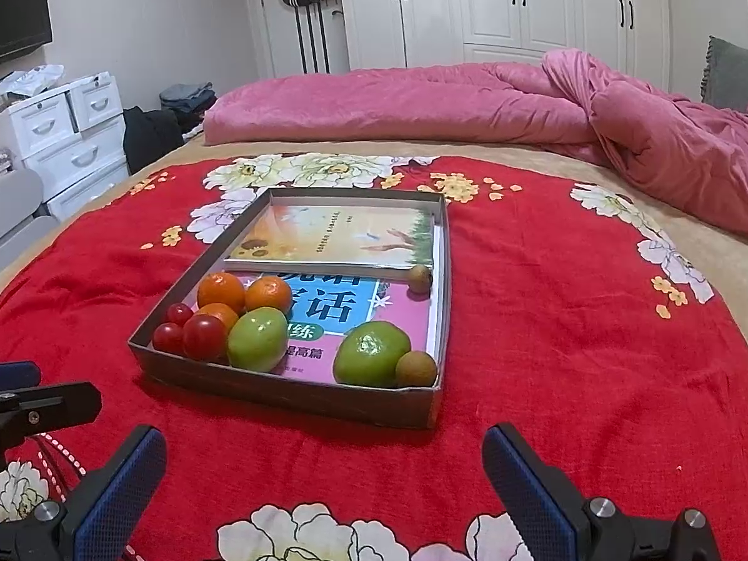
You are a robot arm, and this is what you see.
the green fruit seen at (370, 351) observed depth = 23.0 centimetres
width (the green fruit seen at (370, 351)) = 3.8 centimetres
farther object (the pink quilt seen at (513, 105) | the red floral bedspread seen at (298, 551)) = the pink quilt
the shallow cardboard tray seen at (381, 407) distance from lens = 21.9 centimetres
